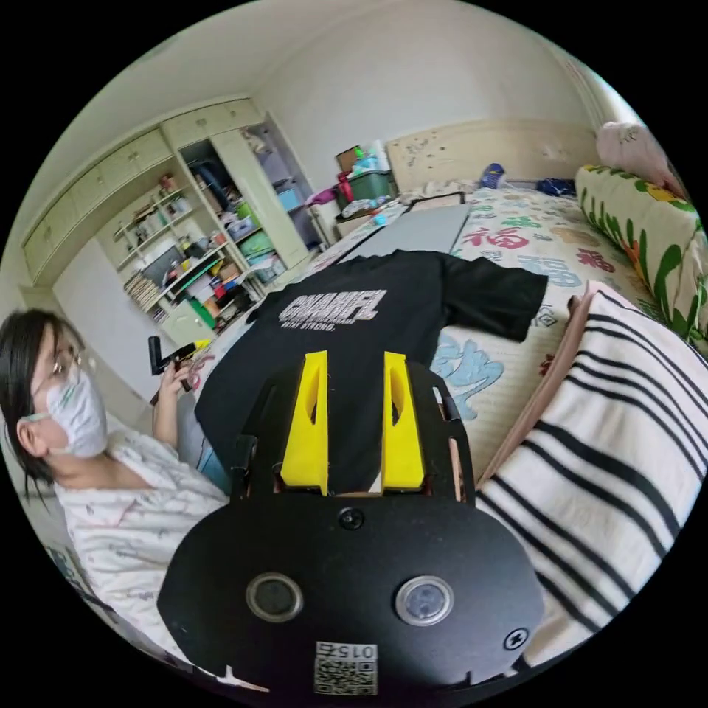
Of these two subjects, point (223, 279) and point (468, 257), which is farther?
point (223, 279)

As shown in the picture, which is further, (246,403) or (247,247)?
(247,247)

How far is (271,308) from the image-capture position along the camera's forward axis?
0.668m

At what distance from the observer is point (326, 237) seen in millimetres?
2050

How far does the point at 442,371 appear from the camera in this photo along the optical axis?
0.270m

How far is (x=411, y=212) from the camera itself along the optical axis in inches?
40.01

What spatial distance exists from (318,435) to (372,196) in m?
2.033

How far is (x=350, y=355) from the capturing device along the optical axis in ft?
1.140

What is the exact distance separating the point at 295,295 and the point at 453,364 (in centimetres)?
55.4

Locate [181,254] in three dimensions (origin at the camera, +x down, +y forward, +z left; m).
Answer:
(-1.178, 1.668, 1.948)

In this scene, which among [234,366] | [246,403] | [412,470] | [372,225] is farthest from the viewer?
[372,225]

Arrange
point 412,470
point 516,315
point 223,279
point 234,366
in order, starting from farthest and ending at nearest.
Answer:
point 223,279 → point 234,366 → point 516,315 → point 412,470

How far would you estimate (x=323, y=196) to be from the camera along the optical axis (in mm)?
1701

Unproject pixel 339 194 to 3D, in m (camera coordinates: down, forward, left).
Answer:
(-1.621, 1.672, 0.150)

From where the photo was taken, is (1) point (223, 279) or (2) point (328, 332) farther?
(1) point (223, 279)

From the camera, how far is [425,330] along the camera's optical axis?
0.322 m

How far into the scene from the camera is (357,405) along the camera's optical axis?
277 mm

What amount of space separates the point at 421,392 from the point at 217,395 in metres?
0.507

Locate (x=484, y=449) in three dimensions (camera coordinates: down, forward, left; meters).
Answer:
(0.095, 0.182, -0.137)

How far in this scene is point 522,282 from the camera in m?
0.297

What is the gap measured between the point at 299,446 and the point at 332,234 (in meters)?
2.321

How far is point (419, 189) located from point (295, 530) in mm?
1878

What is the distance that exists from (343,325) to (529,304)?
1.131 ft
